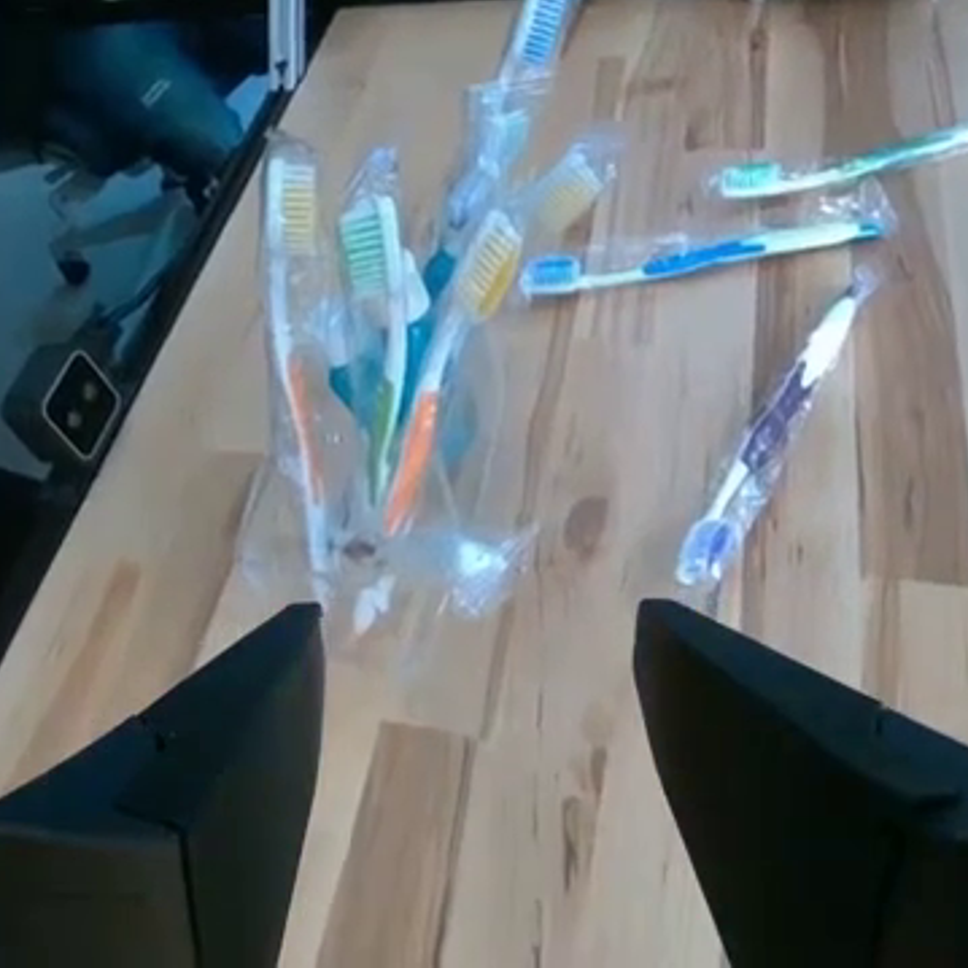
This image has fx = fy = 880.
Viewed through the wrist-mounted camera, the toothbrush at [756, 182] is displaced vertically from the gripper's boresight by 0.042 meters up.
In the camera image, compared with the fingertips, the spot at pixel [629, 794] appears lower.
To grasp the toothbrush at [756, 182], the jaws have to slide right.
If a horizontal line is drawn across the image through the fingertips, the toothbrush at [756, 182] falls above it.
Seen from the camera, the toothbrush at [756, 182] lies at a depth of 0.468 meters.
